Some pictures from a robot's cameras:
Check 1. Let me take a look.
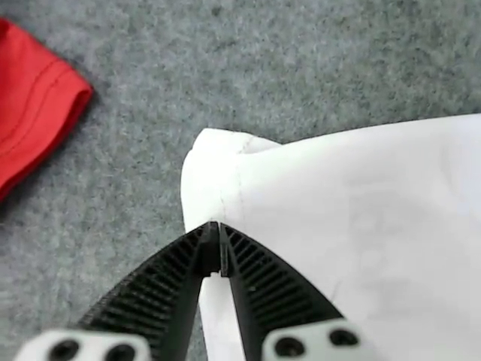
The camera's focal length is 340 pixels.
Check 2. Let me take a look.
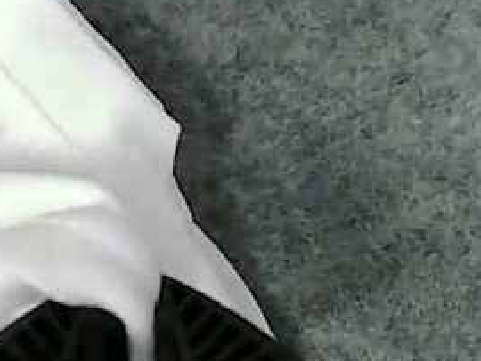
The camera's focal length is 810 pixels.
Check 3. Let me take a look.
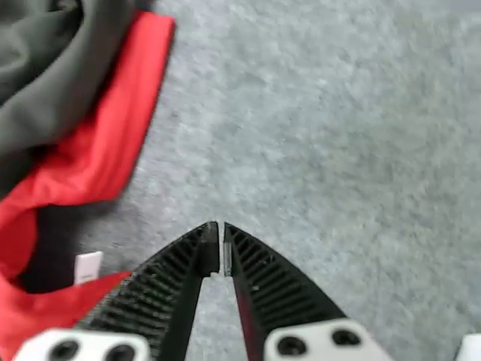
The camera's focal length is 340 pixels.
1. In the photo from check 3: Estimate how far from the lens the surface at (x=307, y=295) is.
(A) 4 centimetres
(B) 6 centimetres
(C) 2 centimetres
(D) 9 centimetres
(D) 9 centimetres
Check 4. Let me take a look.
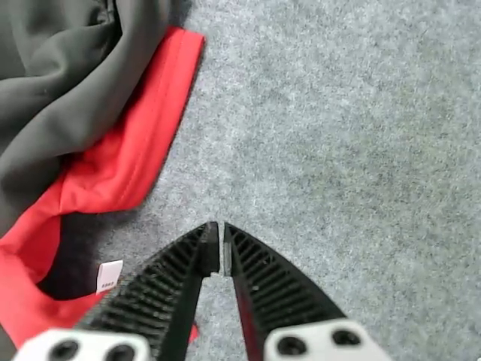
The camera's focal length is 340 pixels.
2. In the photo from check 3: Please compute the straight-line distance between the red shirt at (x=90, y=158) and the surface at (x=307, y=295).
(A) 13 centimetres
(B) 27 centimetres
(A) 13 centimetres
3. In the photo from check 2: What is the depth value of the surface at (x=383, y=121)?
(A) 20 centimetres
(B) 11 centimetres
(A) 20 centimetres
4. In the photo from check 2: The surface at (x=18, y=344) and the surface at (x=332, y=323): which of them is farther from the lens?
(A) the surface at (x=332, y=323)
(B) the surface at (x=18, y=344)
(A) the surface at (x=332, y=323)
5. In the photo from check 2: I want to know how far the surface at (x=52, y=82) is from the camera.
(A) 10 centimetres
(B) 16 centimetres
(B) 16 centimetres
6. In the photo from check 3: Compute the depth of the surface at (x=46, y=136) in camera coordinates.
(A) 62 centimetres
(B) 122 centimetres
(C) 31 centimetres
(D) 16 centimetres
(D) 16 centimetres
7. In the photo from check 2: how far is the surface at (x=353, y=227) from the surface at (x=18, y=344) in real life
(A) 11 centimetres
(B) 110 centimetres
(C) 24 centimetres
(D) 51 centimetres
(A) 11 centimetres
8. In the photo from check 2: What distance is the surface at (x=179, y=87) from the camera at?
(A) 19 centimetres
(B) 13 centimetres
(A) 19 centimetres
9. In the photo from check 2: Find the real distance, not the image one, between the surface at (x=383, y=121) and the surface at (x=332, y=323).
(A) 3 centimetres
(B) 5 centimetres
(B) 5 centimetres
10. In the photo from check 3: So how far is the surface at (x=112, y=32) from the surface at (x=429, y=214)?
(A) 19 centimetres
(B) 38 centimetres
(A) 19 centimetres
